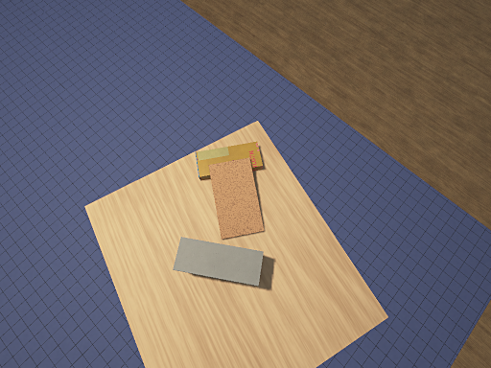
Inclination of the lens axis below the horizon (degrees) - 72 degrees
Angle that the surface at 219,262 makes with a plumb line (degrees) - 90 degrees
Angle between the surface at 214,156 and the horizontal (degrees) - 0 degrees
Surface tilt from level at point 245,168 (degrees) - 10 degrees
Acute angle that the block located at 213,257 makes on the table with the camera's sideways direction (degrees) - 10 degrees
